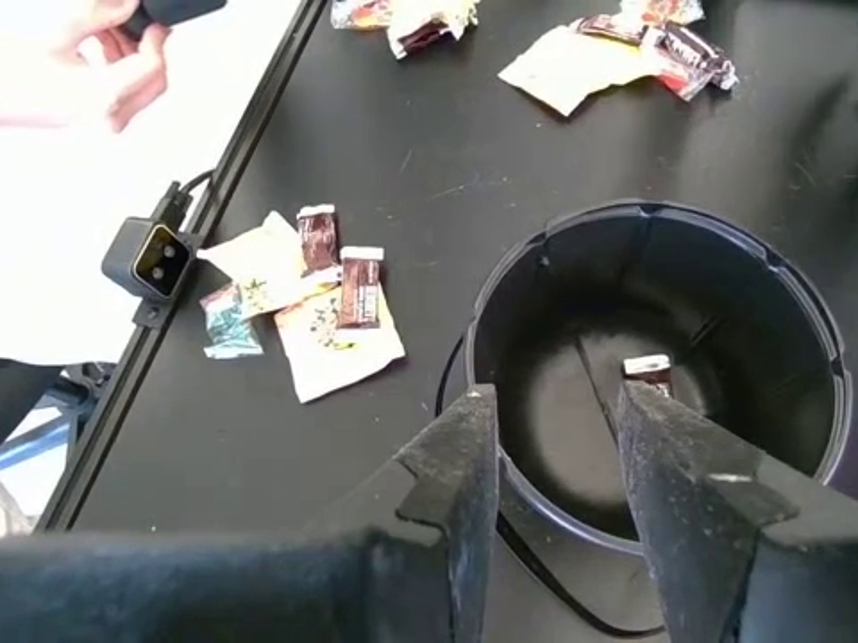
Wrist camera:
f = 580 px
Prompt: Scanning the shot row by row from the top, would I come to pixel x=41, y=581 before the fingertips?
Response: no

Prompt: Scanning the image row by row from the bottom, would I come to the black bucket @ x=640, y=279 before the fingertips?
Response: no

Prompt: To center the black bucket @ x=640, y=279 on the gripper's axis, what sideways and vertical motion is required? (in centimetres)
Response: right 7.9 centimetres; down 5.1 centimetres

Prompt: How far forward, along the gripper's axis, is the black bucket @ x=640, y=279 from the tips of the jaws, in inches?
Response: about 10.2 inches

